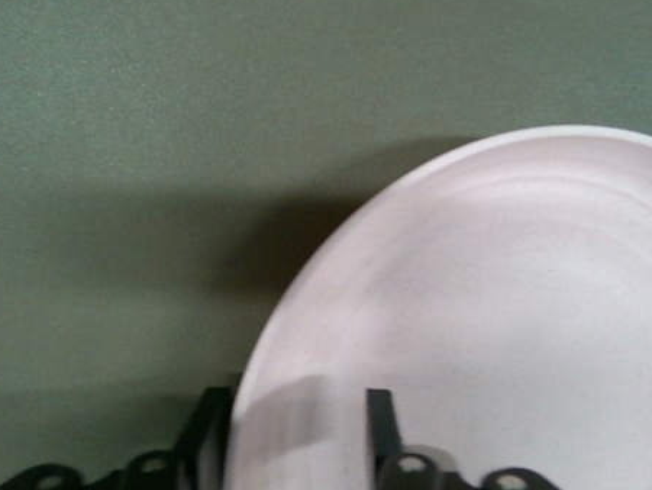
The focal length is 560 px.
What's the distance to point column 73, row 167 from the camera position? 15.6 cm
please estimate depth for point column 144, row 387 16.8 cm
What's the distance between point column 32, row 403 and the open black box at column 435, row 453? I can't spot any open black box.
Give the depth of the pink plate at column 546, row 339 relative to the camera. 17.6 cm
